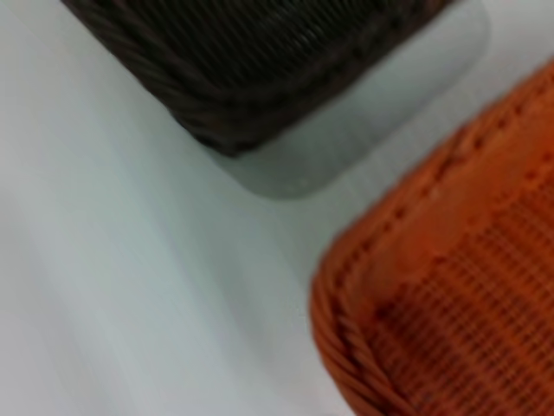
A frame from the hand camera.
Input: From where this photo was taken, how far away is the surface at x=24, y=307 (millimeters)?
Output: 248mm
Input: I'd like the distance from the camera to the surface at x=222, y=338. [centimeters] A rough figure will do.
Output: 26cm
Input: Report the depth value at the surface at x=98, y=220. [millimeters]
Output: 261mm
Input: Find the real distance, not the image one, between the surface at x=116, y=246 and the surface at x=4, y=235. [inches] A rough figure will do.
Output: 2in
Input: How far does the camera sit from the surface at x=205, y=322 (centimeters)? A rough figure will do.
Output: 26cm
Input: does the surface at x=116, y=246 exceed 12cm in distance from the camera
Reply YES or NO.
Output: YES
